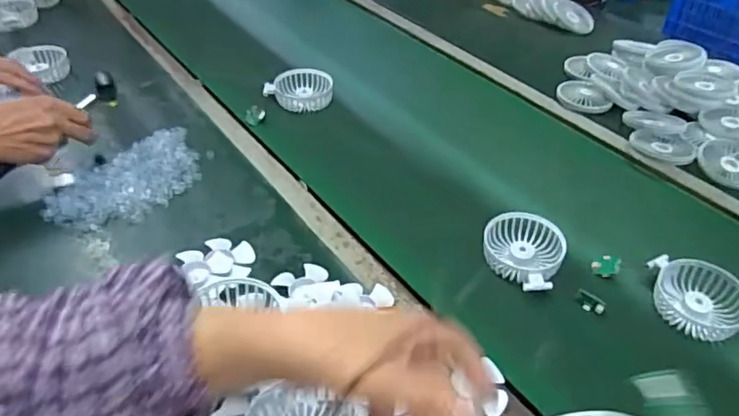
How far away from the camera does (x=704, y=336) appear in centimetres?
56.0

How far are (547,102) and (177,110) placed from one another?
592 millimetres

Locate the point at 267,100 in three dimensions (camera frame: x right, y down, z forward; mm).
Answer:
(-159, -169, 895)

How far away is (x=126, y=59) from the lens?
1020 mm

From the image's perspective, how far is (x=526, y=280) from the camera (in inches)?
23.47

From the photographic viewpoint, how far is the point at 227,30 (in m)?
1.15

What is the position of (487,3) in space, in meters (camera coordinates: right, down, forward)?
(0.268, -0.467, 1.275)

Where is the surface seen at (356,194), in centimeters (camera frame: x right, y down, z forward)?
(-1.8, -1.9, 83.8)

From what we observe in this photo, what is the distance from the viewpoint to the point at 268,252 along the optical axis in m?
0.65

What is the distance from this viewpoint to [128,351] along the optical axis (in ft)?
0.98

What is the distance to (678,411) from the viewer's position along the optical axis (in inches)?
11.79

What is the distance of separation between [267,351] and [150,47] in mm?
878

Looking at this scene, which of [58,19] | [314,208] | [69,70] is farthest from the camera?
[58,19]

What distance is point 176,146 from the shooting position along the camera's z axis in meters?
0.79

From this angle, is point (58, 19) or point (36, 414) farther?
point (58, 19)

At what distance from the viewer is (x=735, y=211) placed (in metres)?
0.72

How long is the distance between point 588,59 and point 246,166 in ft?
2.10

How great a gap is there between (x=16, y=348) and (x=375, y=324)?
0.19 metres

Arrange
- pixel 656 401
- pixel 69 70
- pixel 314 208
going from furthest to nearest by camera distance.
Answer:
pixel 69 70 > pixel 314 208 > pixel 656 401

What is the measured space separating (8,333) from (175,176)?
1.458 feet

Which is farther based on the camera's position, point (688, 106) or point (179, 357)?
point (688, 106)

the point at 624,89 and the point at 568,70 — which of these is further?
the point at 568,70

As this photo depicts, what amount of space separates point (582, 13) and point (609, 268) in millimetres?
741
